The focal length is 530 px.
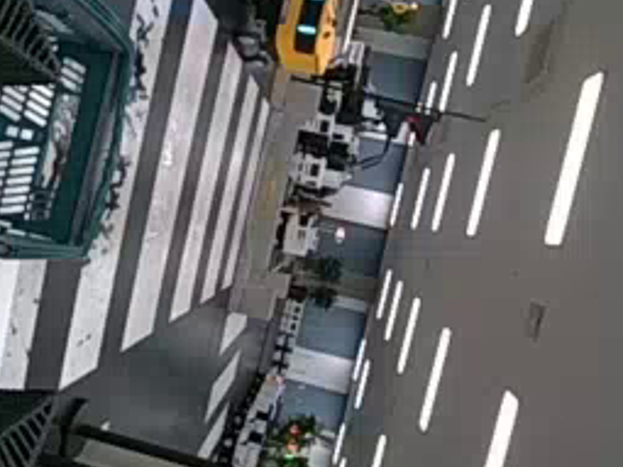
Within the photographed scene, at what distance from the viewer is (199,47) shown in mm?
3359

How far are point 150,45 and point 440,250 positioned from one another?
6128 mm

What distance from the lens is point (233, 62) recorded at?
429.9cm

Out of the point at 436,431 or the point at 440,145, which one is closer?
the point at 436,431

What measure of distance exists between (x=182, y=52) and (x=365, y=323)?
13.419 m

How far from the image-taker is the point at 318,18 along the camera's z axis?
4090mm

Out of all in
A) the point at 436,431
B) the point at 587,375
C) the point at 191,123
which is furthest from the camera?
the point at 436,431

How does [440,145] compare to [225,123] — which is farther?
[440,145]

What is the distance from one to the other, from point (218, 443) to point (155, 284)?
6.142 metres

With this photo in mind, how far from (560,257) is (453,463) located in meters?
2.373

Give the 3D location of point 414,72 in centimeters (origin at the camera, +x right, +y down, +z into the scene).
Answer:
(288.3, -462.0, 1554.8)

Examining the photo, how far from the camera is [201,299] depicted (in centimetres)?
508.9

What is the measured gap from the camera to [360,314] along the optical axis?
51.856ft

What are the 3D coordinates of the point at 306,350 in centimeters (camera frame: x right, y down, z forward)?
(-18.6, 349.7, 1583.1)

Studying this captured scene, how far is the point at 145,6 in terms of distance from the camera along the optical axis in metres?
2.455

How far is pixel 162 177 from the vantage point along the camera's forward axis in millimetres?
3237

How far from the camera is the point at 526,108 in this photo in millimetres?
5590

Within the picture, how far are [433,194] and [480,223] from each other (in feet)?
11.437

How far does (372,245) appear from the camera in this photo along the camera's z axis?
1585.3 cm

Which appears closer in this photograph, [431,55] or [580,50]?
[580,50]

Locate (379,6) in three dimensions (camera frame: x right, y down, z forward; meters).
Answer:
(1.839, -6.264, 14.849)

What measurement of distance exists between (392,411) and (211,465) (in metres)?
6.539

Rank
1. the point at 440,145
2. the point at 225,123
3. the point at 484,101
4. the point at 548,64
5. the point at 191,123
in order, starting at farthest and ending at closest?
the point at 440,145
the point at 484,101
the point at 548,64
the point at 225,123
the point at 191,123
